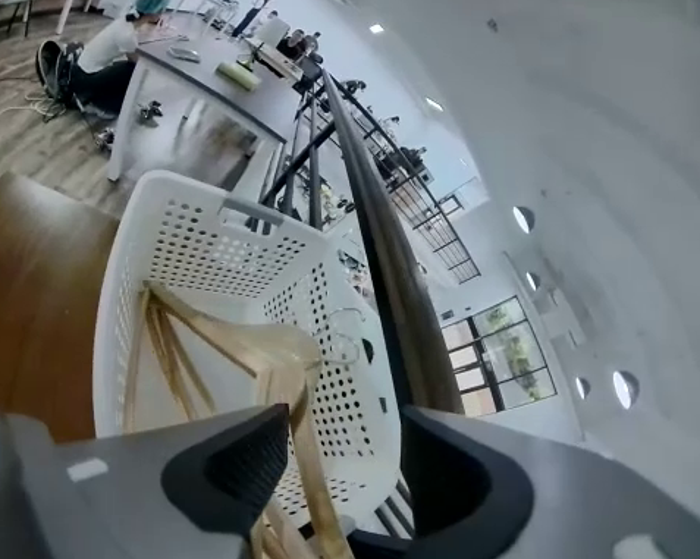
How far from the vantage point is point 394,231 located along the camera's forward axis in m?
0.409

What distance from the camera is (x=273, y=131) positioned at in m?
0.884

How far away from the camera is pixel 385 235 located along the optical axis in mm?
398

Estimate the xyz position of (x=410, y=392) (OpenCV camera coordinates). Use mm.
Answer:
(72, 133, 238)

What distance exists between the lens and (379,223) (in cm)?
42.0

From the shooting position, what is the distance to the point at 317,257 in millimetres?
347

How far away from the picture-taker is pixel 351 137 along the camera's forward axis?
2.238ft

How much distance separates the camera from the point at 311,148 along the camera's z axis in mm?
1018

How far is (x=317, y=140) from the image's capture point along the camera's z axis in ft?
3.349

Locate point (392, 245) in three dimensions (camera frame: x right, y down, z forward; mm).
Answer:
(73, -59, 382)

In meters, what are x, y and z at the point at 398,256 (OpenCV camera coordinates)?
(0.081, -0.040, 0.368)

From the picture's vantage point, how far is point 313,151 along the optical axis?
39.09 inches
